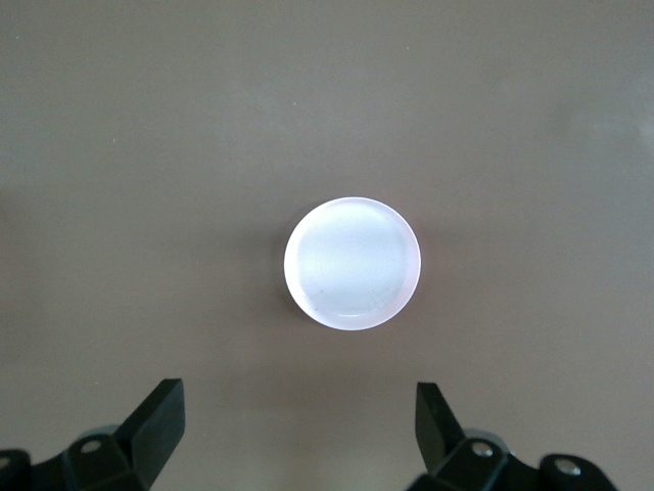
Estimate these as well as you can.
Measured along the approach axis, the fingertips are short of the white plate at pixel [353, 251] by 38.8 cm.
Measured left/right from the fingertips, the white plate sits 4.7 cm right.
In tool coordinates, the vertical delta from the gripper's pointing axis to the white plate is 0.9 cm up.
